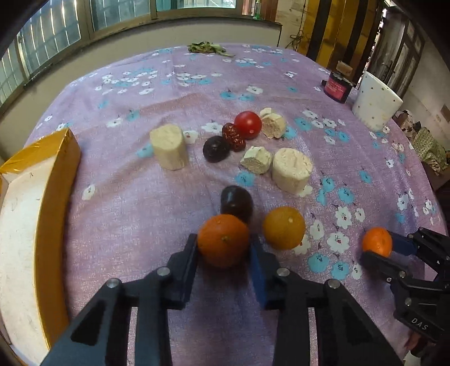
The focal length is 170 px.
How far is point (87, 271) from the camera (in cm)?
10.4
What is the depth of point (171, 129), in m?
0.141
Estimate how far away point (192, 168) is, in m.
0.158
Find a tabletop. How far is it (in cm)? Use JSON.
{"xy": [135, 203], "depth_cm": 13.8}
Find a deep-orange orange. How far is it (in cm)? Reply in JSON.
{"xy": [224, 243], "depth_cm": 10.2}
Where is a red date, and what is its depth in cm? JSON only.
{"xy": [233, 137], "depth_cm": 15.9}
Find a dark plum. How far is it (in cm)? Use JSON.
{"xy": [236, 203], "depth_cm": 12.3}
